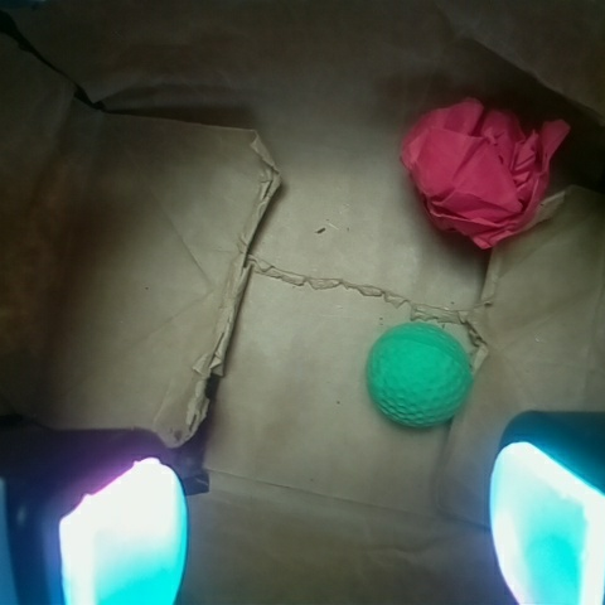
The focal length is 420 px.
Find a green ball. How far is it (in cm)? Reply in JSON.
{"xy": [417, 366], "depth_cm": 14.5}
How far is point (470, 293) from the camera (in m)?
0.181
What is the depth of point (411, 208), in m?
0.186
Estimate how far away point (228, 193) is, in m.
0.186
